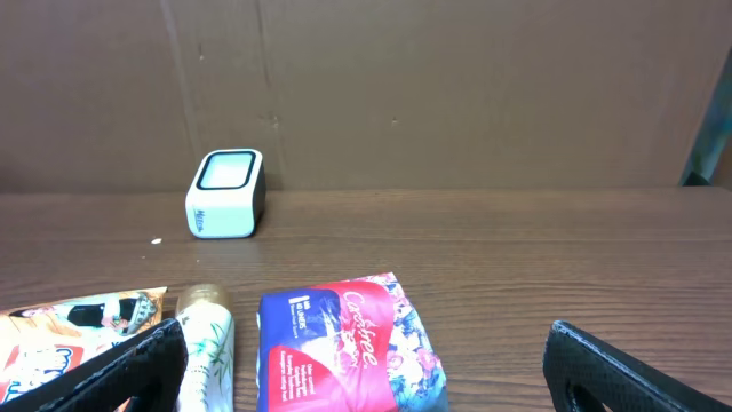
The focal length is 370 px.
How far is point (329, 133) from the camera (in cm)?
60.3
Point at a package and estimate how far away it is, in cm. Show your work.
Location: (349, 359)
Opposite edges: (260, 342), (429, 342)
Size in the image = 429 - 260 = 169 px
Actual size: about 12.0 cm
Distance from the camera = focal length * actual size / size in the image = 370 * 12.0 / 169 = 26.3 cm
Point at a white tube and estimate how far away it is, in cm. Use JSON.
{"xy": [204, 318], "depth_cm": 29.0}
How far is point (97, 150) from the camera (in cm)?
64.3
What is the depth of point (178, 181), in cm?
65.9
